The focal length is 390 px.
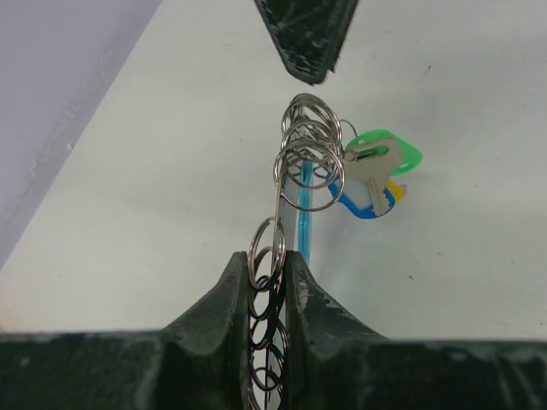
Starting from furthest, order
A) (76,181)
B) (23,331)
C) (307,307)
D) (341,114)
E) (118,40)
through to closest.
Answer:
(118,40) > (76,181) > (23,331) > (341,114) > (307,307)

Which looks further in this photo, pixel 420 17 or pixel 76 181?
pixel 76 181

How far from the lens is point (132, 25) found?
0.631 m

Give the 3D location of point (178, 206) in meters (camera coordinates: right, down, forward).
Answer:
(-0.090, 0.001, 0.367)

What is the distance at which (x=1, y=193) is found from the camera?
52.7 centimetres

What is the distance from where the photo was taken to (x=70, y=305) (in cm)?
39.2

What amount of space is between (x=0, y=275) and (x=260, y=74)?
0.435 metres

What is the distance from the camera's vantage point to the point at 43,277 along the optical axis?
44.6cm

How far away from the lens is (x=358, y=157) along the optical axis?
173 millimetres

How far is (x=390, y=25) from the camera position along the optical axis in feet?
1.058

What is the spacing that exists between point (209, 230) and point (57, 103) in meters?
0.393

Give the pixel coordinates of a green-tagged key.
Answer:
(406, 156)

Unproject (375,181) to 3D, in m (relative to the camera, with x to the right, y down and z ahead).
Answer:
(0.047, -0.011, 0.177)

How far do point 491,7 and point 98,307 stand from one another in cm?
41.5

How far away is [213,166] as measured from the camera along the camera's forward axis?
0.367 meters

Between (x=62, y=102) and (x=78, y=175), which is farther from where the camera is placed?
(x=62, y=102)

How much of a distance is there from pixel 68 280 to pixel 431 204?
0.375 m

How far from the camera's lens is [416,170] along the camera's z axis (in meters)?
0.250
